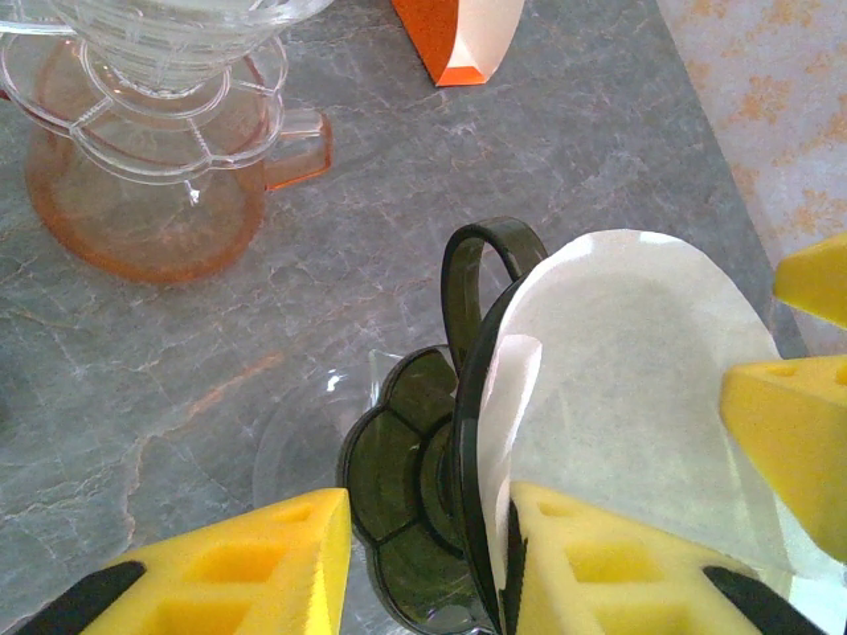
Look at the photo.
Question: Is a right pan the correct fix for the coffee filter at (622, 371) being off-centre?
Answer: yes

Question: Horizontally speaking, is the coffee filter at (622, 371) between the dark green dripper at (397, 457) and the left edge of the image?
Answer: no

